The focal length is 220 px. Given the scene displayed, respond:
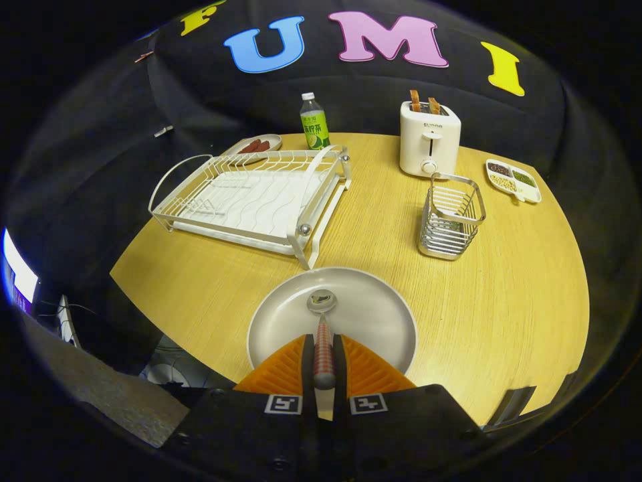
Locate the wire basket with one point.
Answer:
(451, 215)

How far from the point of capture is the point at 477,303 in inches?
8.62

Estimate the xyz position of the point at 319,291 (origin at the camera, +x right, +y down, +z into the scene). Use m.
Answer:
(-0.002, 0.070, 0.260)

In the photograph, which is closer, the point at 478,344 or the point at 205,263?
the point at 478,344

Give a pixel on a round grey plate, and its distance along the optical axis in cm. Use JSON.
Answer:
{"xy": [360, 315], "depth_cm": 24.3}

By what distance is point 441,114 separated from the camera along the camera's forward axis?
1.093 feet

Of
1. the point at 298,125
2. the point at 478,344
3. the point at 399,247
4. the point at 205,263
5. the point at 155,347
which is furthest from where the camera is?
the point at 155,347

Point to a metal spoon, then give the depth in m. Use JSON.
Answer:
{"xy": [320, 307], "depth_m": 0.244}

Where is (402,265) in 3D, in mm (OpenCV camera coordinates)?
(113, 38, 287)

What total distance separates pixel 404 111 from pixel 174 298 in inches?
23.46

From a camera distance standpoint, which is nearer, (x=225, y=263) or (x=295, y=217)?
(x=295, y=217)

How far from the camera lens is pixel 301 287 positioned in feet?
0.88

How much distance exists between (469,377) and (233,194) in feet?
1.88

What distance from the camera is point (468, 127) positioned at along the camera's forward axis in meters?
0.51

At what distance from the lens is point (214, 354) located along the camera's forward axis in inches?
9.47

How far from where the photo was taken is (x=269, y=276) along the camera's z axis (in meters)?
0.31

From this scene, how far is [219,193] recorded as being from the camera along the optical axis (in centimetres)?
48.8

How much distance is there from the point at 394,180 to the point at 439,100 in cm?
43.2

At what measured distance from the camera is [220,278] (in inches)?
12.96

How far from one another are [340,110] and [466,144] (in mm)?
458

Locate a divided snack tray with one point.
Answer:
(513, 181)

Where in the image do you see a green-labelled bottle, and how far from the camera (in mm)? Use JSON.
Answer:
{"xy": [313, 121], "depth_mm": 449}

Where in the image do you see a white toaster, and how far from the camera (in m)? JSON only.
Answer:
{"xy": [429, 137], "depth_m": 0.319}
